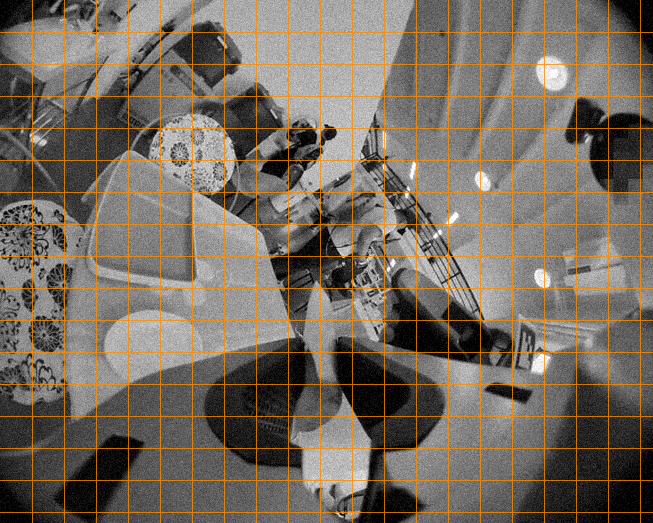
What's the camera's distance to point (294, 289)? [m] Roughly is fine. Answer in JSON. {"value_m": 2.5}
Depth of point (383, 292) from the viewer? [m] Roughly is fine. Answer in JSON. {"value_m": 5.6}
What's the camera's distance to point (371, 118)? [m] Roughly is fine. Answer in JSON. {"value_m": 2.9}
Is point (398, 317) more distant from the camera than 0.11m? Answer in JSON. {"value": true}
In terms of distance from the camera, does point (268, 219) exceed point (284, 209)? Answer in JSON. {"value": false}
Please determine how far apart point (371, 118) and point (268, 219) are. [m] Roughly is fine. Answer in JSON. {"value_m": 3.0}
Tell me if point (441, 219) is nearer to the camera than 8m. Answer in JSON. {"value": true}
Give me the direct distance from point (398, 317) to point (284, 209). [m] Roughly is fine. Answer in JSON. {"value_m": 3.8}
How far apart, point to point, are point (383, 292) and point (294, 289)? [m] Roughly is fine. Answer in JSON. {"value_m": 3.9}
